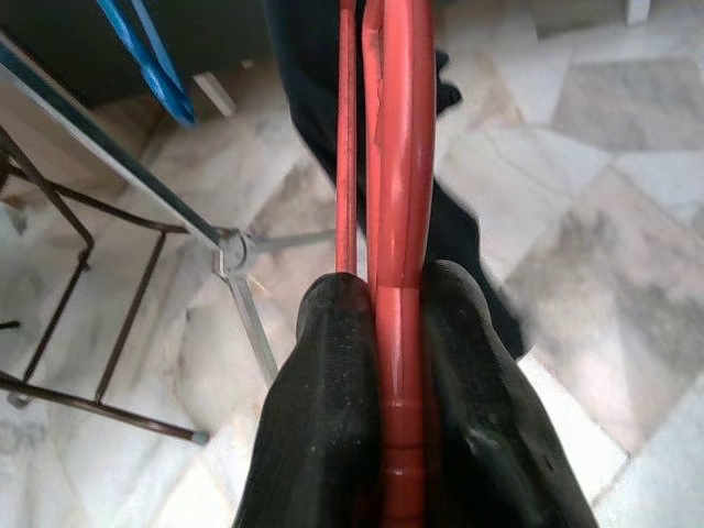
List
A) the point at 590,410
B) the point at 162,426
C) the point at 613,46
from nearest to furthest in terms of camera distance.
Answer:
the point at 590,410
the point at 162,426
the point at 613,46

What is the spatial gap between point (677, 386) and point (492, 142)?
23.03 inches

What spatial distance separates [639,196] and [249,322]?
2.387ft

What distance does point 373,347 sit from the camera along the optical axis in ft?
0.228

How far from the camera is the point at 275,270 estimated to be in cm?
103.8

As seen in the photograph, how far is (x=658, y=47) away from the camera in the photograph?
93.5 cm

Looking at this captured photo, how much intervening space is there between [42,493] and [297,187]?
2.934ft

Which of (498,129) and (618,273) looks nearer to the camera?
(618,273)

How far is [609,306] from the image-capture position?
73.0cm

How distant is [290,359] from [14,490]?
1.296m

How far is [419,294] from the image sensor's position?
0.077m

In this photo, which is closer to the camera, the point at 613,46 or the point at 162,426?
the point at 162,426

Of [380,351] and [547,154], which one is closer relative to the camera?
[380,351]

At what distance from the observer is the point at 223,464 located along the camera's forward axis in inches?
32.96

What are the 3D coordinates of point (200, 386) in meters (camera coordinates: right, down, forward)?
(-0.333, 0.262, 0.946)

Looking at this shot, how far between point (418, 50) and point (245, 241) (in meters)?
0.646

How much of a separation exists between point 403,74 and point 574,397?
73.0 centimetres

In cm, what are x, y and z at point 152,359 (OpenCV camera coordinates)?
(-48.0, 22.4, 104.1)

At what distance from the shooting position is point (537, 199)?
87.4cm

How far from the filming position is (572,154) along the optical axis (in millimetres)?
893

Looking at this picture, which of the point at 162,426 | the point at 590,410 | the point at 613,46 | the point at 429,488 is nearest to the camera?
the point at 429,488

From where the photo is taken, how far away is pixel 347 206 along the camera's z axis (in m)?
0.132

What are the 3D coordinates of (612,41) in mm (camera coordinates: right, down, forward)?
(571, -499, 989)
